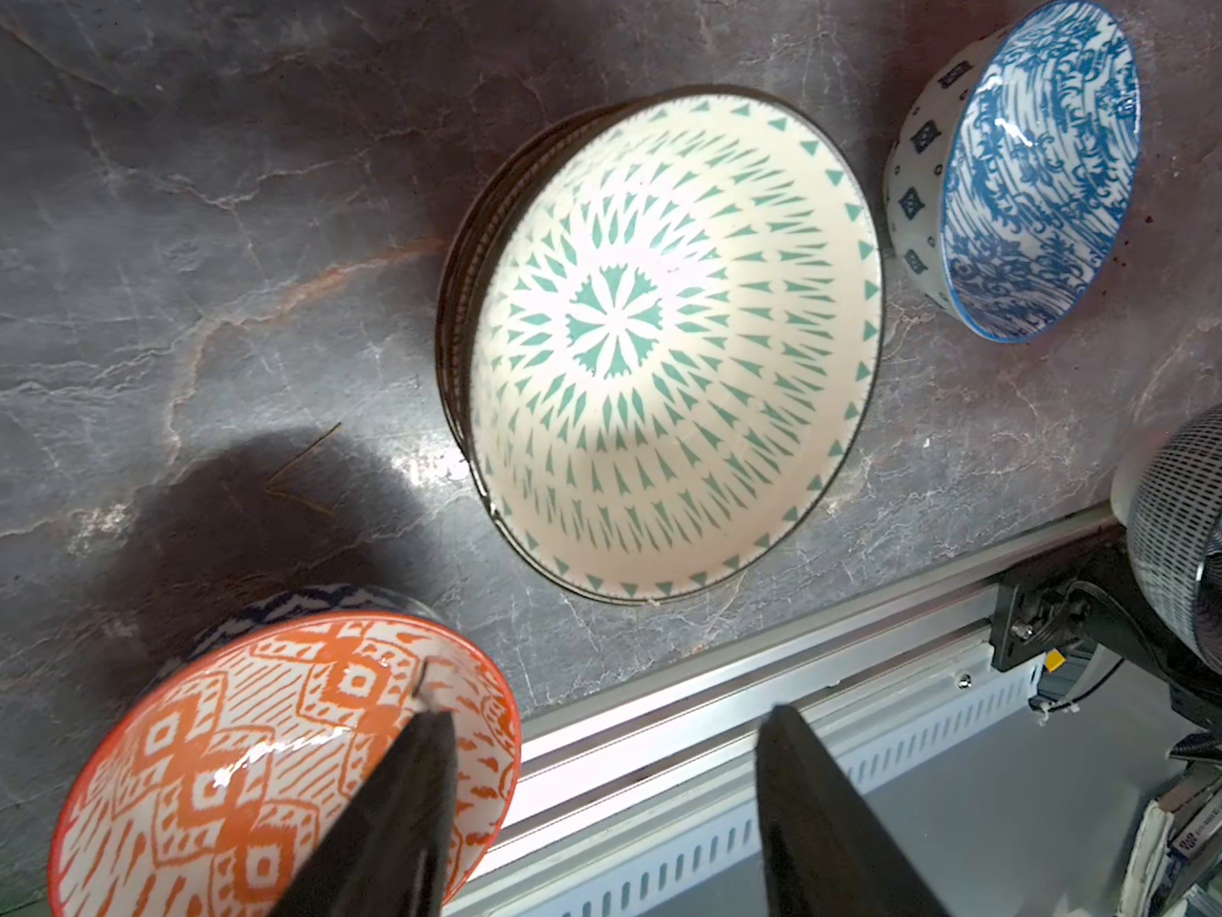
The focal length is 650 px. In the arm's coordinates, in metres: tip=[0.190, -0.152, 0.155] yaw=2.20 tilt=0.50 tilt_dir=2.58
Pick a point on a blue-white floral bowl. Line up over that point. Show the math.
Blue-white floral bowl: at (1009, 165)
Where the gripper would land: (412, 418)
Error right in the image ≈ 0.269 m
Error up in the image ≈ 0.077 m
Image right, in the arm's axes = (cos(yaw), sin(yaw)) = (cos(2.20), sin(2.20)) = (-0.589, 0.808)
Image up, in the arm's axes = (-sin(yaw), cos(yaw)) = (-0.808, -0.589)
Move = error right · image right + error up · image up = 0.269 · (-0.589, 0.808) + 0.077 · (-0.808, -0.589) = (-0.221, 0.172) m
New position = tip + move = (0.190, -0.152) + (-0.221, 0.172) = (-0.031, 0.020) m
Length of the move = √((-0.221)² + 0.172²) = 0.280 m
Lined up before moving (within 0.02 m)? 0.280 ≥ 0.02, so no
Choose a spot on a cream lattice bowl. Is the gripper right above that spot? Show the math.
Cream lattice bowl: at (678, 312)
Where the gripper would land: (412, 418)
Error right in the image ≈ 0.076 m
Error up in the image ≈ 0.035 m
Image right, in the arm's axes = (cos(yaw), sin(yaw)) = (cos(2.20), sin(2.20)) = (-0.589, 0.808)
Image up, in the arm's axes = (-sin(yaw), cos(yaw)) = (-0.808, -0.589)
Move = error right · image right + error up · image up = 0.076 · (-0.589, 0.808) + 0.035 · (-0.808, -0.589) = (-0.073, 0.041) m
New position = tip + move = (0.190, -0.152) + (-0.073, 0.041) = (0.117, -0.111) m
Length of the move = √((-0.073)² + 0.041²) = 0.084 m
Lined up (within 0.02 m)? 0.084 ≥ 0.02, so no
